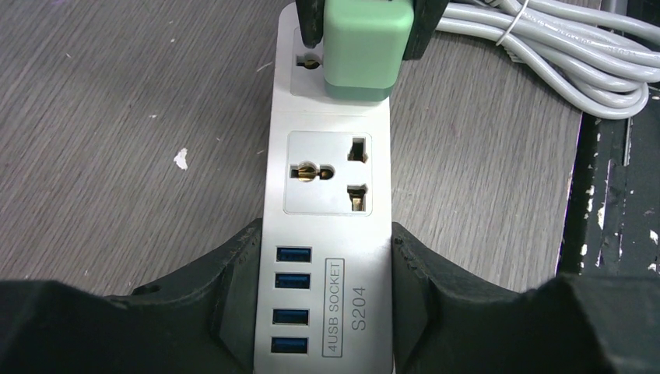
If you scatter-plot the objects' pixel coordinates on matplotlib's default y-up axes without inverting them, which of the green plug or the white power strip is plotted higher? The white power strip.
Viewing this photo on a small screen that starts at the top and scrolls down, which of the white power strip or the green plug comes into view last? The white power strip.
